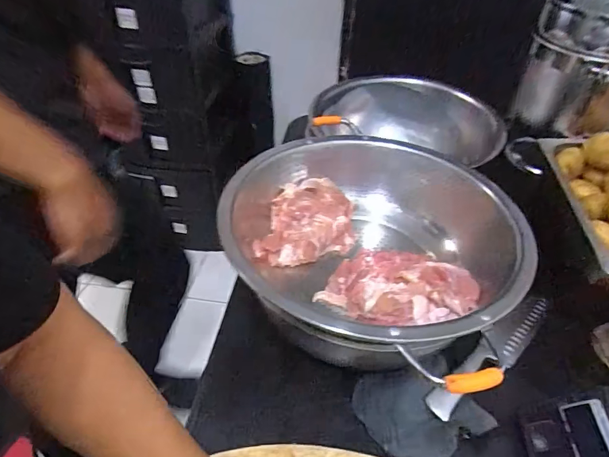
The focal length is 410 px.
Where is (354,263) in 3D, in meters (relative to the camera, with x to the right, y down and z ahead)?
(0.069, 0.049, 0.561)

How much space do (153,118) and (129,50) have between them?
0.220 meters

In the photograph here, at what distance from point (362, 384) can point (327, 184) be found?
312 mm

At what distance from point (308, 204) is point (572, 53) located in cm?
51.2

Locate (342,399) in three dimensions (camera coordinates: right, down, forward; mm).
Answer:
(47, 215, 511)

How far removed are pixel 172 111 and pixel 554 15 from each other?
3.360 feet

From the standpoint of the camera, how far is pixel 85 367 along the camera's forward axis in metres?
0.312

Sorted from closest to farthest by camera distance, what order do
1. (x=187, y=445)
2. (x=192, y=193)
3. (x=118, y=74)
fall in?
(x=187, y=445) → (x=118, y=74) → (x=192, y=193)

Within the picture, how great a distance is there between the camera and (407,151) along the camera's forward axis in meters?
0.651

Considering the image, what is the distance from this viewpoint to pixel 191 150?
1377 millimetres

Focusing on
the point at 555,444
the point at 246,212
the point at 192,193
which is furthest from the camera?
the point at 192,193

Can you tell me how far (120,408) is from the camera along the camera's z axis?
321mm

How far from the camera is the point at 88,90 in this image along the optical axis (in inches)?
35.91

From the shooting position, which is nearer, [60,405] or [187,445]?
[60,405]

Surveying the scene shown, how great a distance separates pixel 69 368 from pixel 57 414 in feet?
0.113

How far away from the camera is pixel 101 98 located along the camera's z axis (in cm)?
94.0

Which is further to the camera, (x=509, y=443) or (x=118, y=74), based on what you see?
(x=118, y=74)

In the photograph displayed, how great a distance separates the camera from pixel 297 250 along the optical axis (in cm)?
57.1

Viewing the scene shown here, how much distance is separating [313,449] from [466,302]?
0.239m

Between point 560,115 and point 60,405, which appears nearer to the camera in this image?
point 60,405

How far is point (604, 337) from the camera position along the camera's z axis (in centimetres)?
50.1

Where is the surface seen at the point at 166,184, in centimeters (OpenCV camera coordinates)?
(-49.5, -16.0, 145.6)

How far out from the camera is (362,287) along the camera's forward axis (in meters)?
0.503
